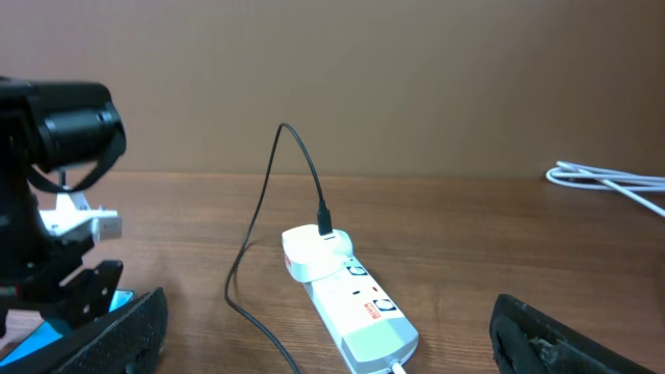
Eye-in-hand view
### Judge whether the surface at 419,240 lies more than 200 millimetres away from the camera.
yes

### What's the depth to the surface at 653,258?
Maybe 40.3 centimetres.

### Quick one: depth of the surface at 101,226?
I'd estimate 31.9 centimetres.

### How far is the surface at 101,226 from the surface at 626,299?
Around 52.9 centimetres, point to point.

